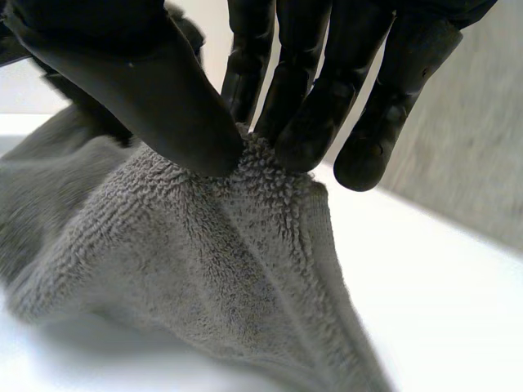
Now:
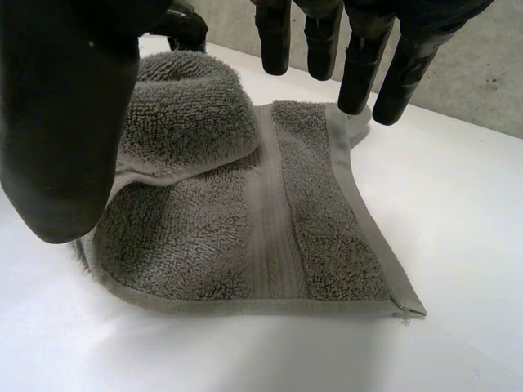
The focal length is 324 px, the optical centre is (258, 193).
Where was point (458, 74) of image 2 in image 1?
[482, 194]
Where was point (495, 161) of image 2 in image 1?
[519, 306]
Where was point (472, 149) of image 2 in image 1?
[494, 286]
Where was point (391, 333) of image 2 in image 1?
out of view
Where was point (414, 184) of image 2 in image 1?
[422, 341]
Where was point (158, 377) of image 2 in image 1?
out of view
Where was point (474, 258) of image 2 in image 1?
out of view
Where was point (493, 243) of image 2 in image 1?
out of view
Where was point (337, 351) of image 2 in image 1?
out of view
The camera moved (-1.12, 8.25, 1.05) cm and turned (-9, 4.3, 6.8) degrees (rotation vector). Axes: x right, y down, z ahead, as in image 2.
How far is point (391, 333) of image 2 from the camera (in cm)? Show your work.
In image 1: out of view, so can't triangulate
Depth ≈ 17.0 cm
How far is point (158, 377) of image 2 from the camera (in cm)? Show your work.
In image 1: out of view, so can't triangulate
Depth ≈ 13.5 cm
